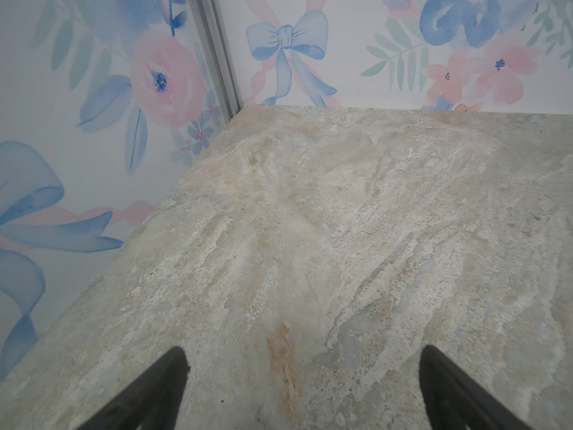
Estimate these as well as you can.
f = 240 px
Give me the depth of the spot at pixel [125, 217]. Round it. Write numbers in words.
thirty-four centimetres

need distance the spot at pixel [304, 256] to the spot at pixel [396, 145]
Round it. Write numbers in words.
twenty-two centimetres

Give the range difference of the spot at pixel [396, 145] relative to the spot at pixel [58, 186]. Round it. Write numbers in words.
seven centimetres

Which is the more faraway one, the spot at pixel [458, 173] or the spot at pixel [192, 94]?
the spot at pixel [192, 94]

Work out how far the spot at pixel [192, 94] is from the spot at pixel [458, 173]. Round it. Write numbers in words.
forty-three centimetres

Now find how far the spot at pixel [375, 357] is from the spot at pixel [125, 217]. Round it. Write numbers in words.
thirty-four centimetres

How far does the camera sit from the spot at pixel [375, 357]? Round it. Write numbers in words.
sixteen centimetres

